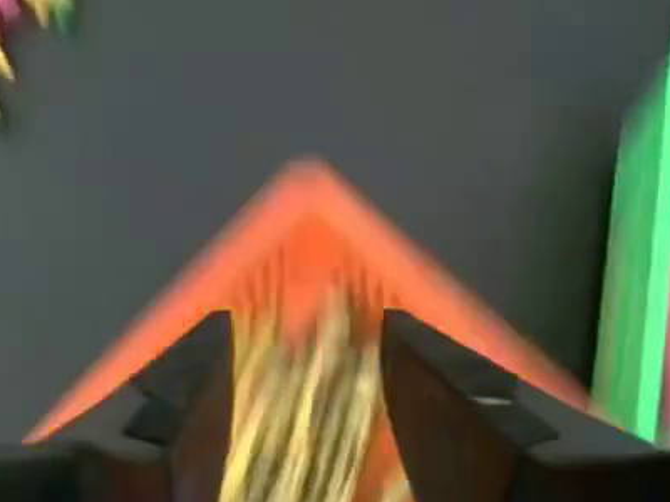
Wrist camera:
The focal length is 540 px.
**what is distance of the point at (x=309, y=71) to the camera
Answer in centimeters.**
22.0

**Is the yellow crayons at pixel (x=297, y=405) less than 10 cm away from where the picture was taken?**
no

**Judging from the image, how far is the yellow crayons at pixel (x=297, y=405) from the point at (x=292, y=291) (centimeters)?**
4.1

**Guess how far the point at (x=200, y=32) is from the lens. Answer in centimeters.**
22.3

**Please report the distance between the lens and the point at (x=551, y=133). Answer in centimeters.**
21.4

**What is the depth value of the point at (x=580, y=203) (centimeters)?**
21.0

